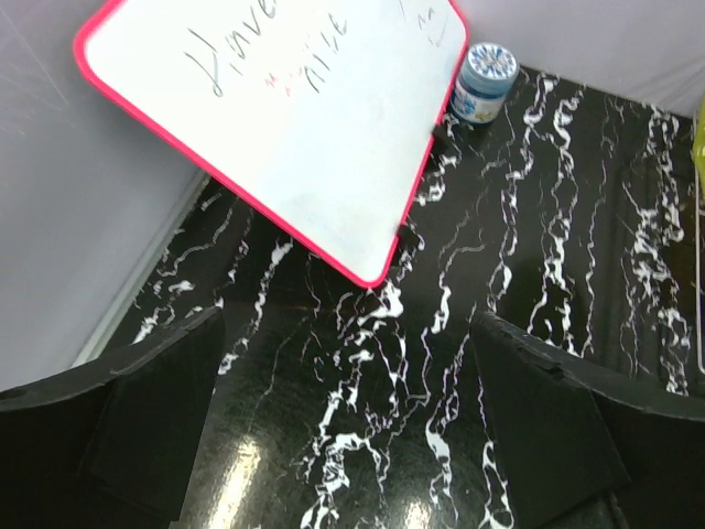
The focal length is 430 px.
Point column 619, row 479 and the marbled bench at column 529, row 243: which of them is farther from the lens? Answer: the marbled bench at column 529, row 243
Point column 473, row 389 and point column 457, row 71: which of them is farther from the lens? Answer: point column 457, row 71
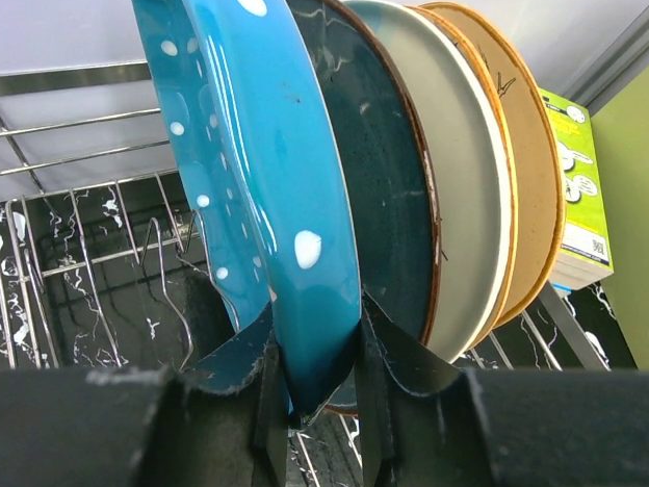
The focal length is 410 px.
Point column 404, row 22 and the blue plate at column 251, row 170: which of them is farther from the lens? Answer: point column 404, row 22
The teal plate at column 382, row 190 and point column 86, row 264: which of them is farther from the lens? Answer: point column 86, row 264
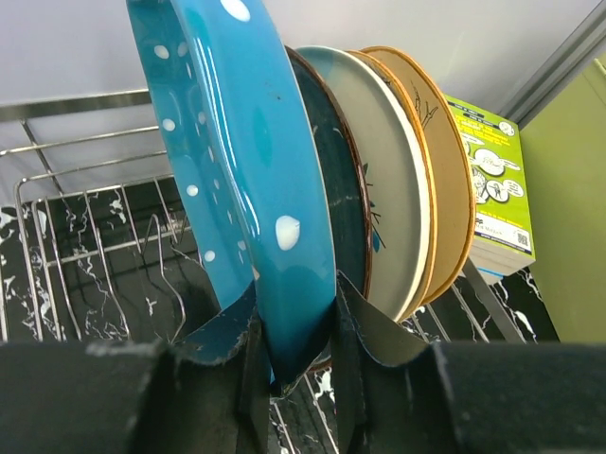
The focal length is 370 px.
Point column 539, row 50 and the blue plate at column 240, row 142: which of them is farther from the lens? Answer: point column 539, row 50
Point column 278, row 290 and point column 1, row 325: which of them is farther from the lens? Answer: point column 1, row 325
